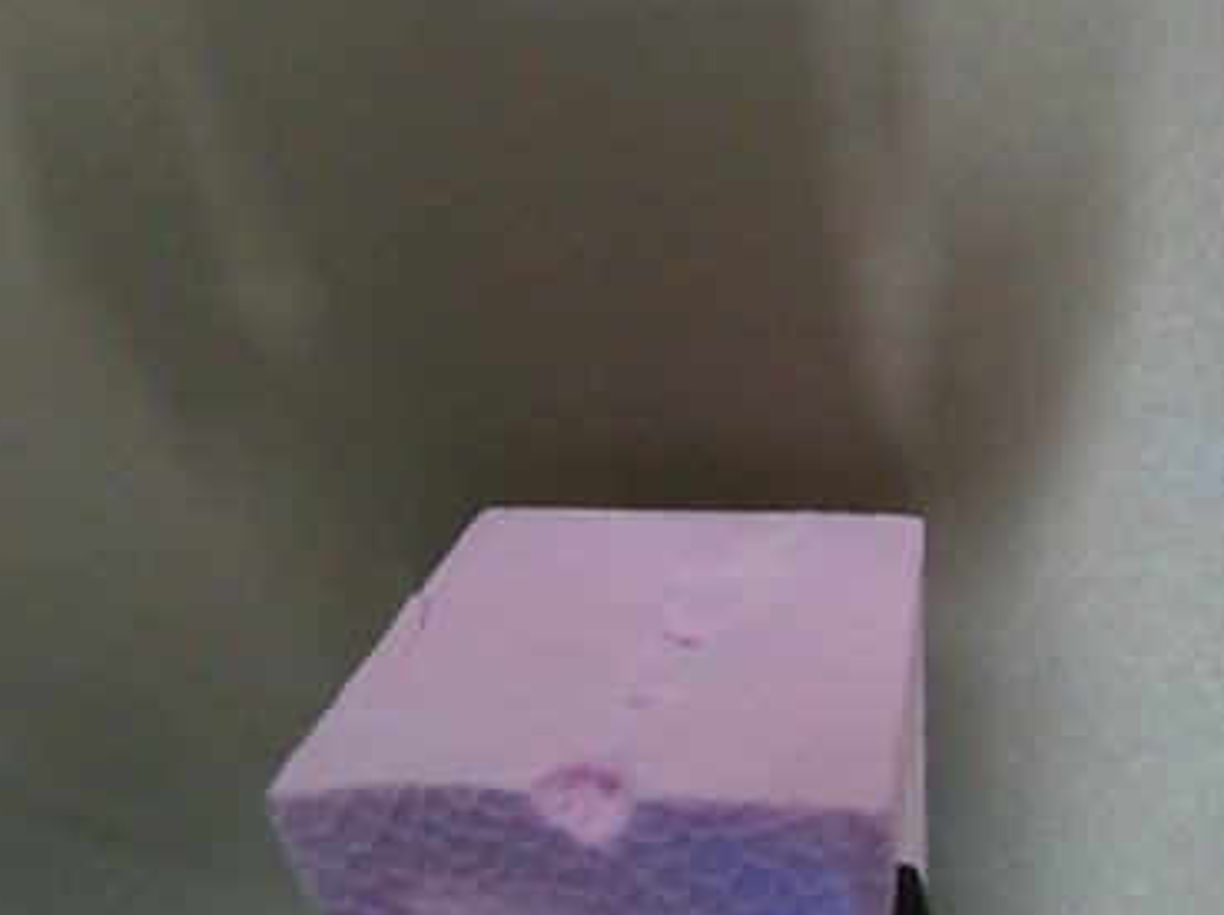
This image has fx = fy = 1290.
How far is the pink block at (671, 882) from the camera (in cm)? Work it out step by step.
Physical size ≈ 5.7 cm
Opposite edges: (298, 877), (889, 886)
Size in the image = sqrt((889 - 298)^2 + (886 - 877)^2) = 591 px
Depth = focal length * physical size / size in the image = 1290 * 5.7 / 591 = 12.4 cm
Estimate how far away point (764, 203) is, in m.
0.164
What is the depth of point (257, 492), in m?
0.197
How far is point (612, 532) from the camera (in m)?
0.160
